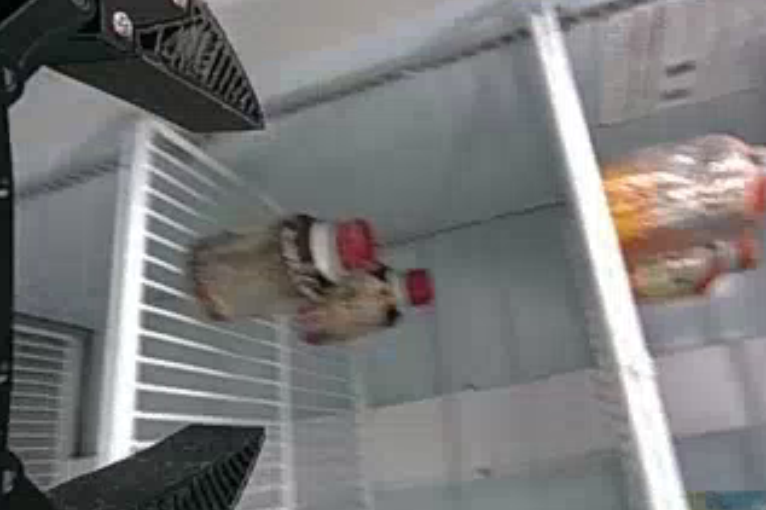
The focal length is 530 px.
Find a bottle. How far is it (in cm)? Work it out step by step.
Pixel: (269, 269)
Opposite edges: (193, 289), (373, 244)
Apparent span = sqrt((373 - 193)^2 + (289 - 244)^2) = 186 px
Physical span: about 12.9 cm
Distance from the camera = focal length * physical span / apparent span = 530 * 12.9 / 186 = 36.8 cm
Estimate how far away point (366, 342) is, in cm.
65.5
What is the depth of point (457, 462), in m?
0.574
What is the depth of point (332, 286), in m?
0.374
